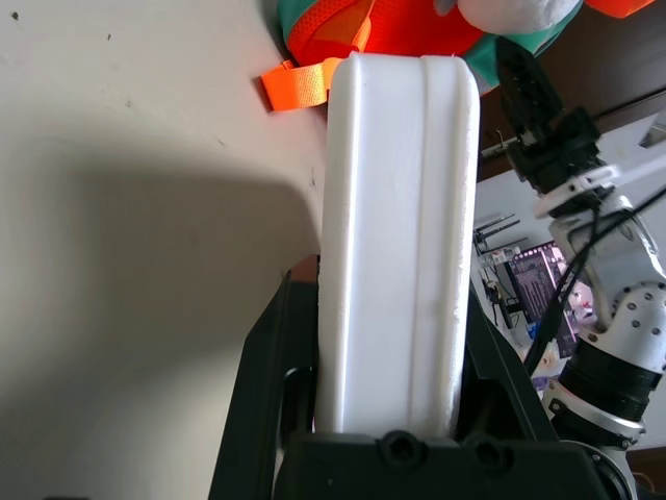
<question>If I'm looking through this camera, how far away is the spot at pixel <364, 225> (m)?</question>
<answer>roughly 0.077 m</answer>
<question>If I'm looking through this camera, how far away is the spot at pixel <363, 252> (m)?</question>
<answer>roughly 0.077 m</answer>
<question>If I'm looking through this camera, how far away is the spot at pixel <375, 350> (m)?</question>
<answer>roughly 0.077 m</answer>
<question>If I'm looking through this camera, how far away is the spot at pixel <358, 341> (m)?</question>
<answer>roughly 0.077 m</answer>
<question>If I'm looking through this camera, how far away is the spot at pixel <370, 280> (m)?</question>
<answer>roughly 0.077 m</answer>
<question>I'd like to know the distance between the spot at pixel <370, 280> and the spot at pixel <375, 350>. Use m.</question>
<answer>roughly 0.013 m</answer>
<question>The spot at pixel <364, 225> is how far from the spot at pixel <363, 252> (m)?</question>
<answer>roughly 0.005 m</answer>
